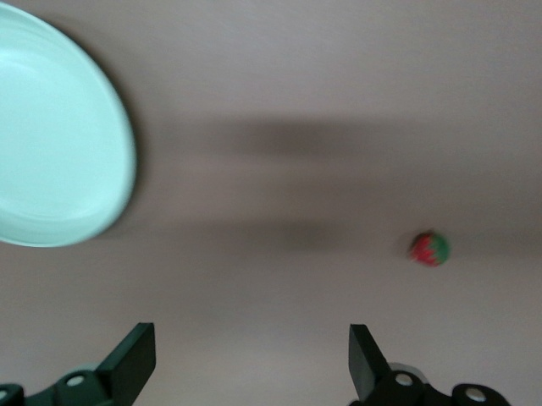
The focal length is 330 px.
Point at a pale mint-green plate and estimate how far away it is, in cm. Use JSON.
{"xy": [69, 151], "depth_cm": 28.7}
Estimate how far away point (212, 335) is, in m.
0.37
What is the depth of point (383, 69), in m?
0.27
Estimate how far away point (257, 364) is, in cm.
38.9
